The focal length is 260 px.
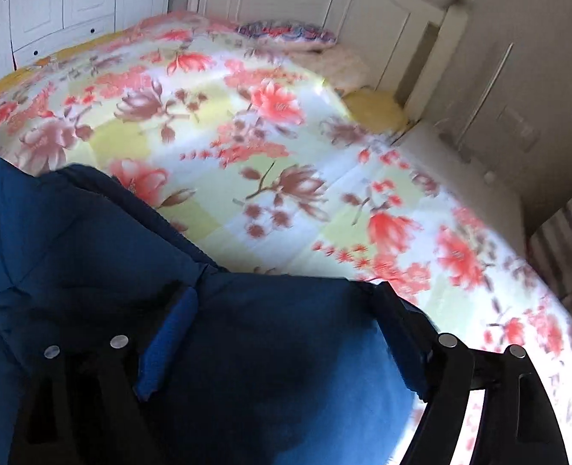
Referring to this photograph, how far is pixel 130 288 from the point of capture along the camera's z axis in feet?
0.35

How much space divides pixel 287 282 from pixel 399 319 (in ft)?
0.19

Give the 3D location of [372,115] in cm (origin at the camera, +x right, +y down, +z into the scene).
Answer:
(25.6, -34.5, 70.2)

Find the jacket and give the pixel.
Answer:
(53, 245)

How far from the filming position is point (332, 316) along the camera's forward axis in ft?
0.36

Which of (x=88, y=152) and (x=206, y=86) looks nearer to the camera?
(x=88, y=152)

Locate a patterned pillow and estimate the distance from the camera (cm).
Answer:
(288, 29), 66.4 cm

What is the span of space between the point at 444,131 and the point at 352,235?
83.2cm

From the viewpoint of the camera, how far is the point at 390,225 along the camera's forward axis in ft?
0.72

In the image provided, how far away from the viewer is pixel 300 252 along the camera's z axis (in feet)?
0.61

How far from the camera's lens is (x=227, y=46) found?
30.9 centimetres

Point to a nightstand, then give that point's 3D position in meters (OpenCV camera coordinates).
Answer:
[459, 168], at (0.499, -0.178, 0.627)

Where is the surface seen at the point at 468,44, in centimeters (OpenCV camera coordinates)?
(63.5, -64.4, 57.2)

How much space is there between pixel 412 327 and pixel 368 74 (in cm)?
105.1

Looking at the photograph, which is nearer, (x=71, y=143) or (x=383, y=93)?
(x=71, y=143)

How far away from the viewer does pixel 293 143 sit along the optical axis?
259 mm

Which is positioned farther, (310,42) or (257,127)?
(310,42)

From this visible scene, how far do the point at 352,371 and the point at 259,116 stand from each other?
0.27m

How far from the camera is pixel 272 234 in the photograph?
191 millimetres

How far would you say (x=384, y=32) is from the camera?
0.73m
